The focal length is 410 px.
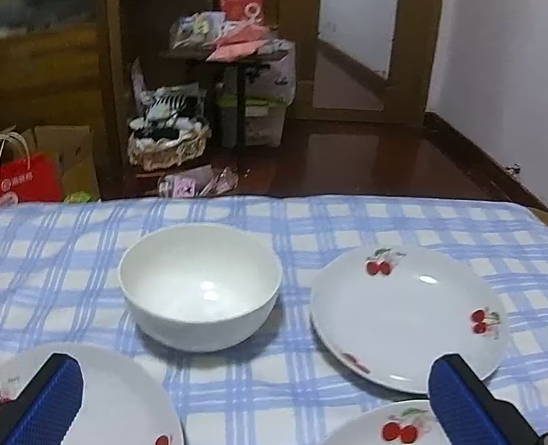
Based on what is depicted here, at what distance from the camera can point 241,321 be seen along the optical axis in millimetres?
292

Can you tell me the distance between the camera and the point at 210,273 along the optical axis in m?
0.382

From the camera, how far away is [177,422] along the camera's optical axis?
0.811ft

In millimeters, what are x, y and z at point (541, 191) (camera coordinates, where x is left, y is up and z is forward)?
(-1050, 132, 1362)

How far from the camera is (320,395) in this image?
0.293 m

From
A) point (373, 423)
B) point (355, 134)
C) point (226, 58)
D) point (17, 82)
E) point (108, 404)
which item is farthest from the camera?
point (355, 134)

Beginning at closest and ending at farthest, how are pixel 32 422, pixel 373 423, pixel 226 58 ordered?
1. pixel 32 422
2. pixel 373 423
3. pixel 226 58

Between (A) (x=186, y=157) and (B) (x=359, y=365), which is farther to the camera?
(A) (x=186, y=157)

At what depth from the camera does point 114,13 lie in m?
1.132

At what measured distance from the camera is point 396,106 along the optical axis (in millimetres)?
2121

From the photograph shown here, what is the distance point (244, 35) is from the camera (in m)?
1.130

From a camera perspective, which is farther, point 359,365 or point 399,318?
point 399,318

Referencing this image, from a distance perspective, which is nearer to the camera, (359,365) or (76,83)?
(359,365)

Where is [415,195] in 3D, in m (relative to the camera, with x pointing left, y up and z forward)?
(-0.561, 0.108, 1.559)

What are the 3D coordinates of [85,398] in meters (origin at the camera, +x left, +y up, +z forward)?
(0.150, -0.139, 0.280)

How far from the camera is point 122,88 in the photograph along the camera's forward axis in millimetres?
1292

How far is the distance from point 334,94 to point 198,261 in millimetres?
1893

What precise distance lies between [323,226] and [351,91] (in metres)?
1.795

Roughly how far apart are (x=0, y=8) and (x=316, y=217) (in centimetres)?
144.3

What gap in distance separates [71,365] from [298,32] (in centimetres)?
197.9

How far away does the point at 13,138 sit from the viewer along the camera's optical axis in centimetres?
90.1

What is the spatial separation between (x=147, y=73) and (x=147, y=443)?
1.473 meters

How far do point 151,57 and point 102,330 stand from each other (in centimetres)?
135.2
